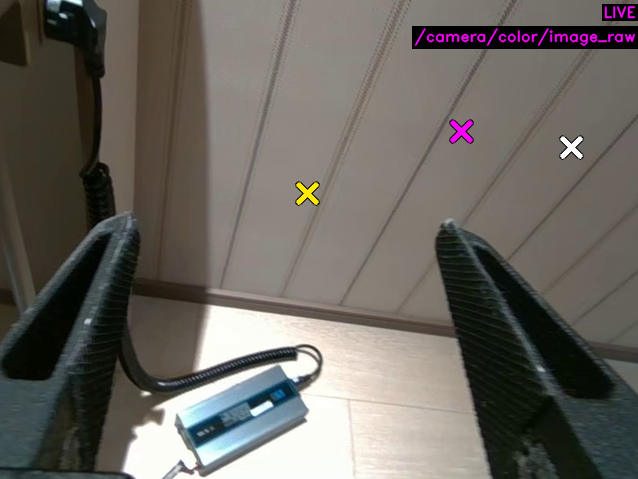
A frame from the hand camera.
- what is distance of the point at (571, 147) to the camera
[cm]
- 70.9 cm
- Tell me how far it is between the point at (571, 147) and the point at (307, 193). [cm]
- 35.2 cm
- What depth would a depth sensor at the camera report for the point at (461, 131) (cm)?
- 69.7 cm
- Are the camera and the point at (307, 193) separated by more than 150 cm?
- no
